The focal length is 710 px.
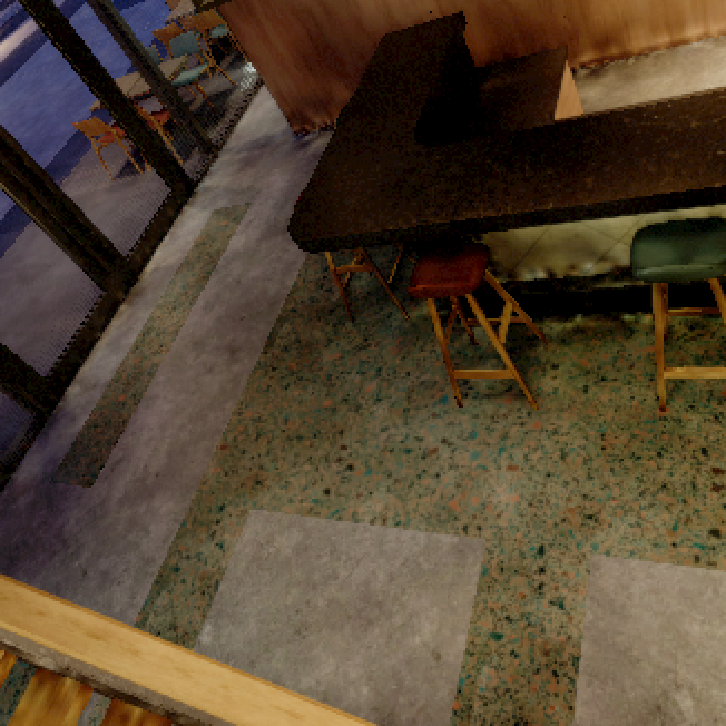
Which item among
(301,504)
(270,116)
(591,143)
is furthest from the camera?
(270,116)

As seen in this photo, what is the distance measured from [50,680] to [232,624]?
1.48 metres

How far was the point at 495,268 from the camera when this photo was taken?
4231 mm

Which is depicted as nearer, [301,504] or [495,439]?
[495,439]

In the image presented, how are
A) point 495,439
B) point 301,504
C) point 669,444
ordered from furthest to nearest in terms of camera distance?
point 301,504 > point 495,439 > point 669,444

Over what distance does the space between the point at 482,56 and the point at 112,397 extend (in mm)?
4182

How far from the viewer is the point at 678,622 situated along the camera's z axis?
3.09m

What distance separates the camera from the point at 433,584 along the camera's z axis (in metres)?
3.64

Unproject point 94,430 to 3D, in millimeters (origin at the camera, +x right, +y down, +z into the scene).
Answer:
(-2115, 502, 5618)

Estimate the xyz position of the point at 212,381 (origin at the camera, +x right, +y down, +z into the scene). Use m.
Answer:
(-1.13, 0.11, 5.33)

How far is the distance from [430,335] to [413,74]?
5.46 feet

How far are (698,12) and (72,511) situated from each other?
5775mm

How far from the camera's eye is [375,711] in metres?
3.42

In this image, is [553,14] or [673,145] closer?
[673,145]

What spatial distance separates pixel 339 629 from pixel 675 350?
2.22 m

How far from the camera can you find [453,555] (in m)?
3.68

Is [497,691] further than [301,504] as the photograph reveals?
No

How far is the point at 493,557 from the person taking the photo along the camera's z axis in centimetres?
359

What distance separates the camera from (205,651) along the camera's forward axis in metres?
3.99

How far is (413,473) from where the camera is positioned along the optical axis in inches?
160

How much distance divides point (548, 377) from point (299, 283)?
7.51ft

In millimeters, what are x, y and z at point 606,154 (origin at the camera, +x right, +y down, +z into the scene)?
(1074, -934, 3104)

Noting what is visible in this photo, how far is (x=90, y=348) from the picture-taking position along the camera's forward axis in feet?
20.9
